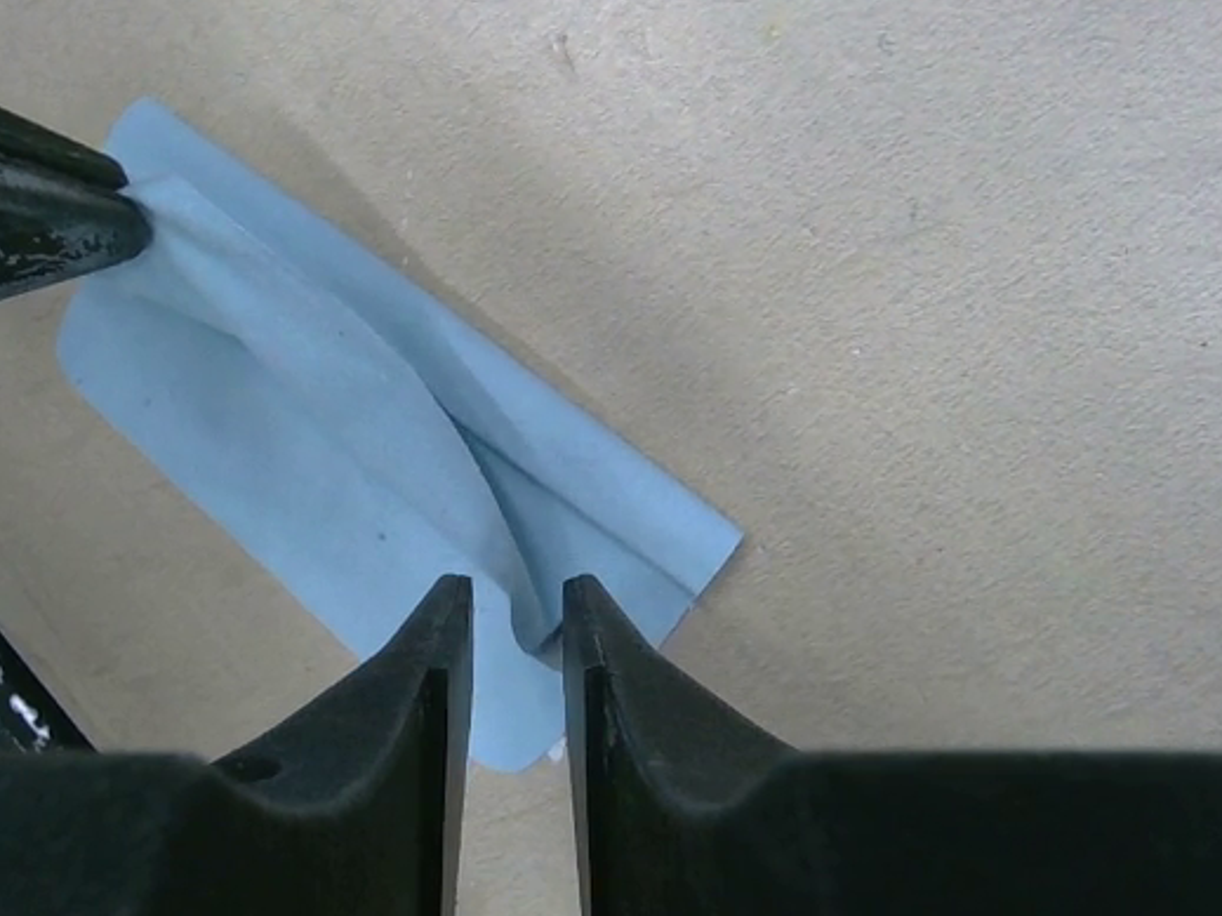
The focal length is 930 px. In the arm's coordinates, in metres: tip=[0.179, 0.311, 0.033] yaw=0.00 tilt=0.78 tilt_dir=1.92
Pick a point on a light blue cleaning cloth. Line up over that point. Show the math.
Light blue cleaning cloth: at (359, 436)
Where the gripper would land: (555, 563)
Error right in the picture ≈ -0.036 m
Error up in the picture ≈ 0.023 m
Picture right, in the arm's axes = (cos(yaw), sin(yaw)) = (cos(0.00), sin(0.00)) = (1.000, 0.000)
Picture up, in the arm's axes = (-sin(yaw), cos(yaw)) = (0.000, 1.000)
Move = error right × picture right + error up × picture up = -0.036 × (1.000, 0.000) + 0.023 × (0.000, 1.000) = (-0.036, 0.023) m
Target = tip + move = (0.179, 0.311) + (-0.036, 0.023) = (0.143, 0.334) m
Distance to move = √((-0.036)² + 0.023²) = 0.043 m
Lined up before the move (within 0.02 m)? 0.043 ≥ 0.02, so no
